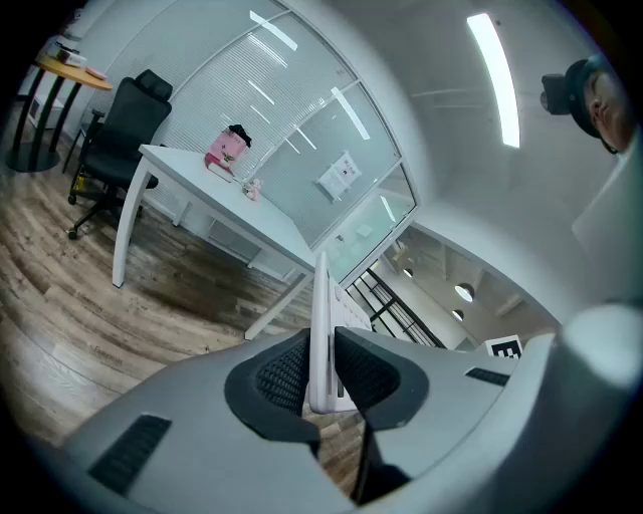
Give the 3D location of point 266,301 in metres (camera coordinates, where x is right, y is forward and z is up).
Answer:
(-0.565, 1.494, -0.475)

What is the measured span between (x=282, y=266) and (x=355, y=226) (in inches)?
48.00

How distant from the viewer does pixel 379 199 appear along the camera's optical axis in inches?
84.05

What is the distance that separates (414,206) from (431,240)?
10.897 feet

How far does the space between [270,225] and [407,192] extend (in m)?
2.396

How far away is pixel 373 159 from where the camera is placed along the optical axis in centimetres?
164.4

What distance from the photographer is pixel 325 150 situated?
1411 mm

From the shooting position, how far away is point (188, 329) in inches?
26.59

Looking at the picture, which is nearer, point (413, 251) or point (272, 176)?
point (272, 176)

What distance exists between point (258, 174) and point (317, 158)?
2.070ft

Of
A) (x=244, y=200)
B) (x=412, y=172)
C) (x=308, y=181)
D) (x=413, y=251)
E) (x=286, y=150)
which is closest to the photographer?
(x=244, y=200)

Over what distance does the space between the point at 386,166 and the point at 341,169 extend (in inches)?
27.45

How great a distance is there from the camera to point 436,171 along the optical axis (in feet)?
6.789

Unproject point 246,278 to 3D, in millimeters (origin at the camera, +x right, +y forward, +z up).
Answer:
(-795, 1519, -241)

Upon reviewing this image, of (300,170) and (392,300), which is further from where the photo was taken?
(392,300)

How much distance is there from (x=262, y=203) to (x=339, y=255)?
1592 mm

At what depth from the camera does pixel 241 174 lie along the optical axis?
1.237 metres

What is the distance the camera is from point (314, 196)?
1654 millimetres

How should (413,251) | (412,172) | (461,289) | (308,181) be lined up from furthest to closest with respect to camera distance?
(413,251), (461,289), (412,172), (308,181)

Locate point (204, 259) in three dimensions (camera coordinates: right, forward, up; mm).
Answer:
(-1080, 1207, -32)

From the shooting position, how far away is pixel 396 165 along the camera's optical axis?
5.812 feet

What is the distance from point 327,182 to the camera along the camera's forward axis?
1.601 m
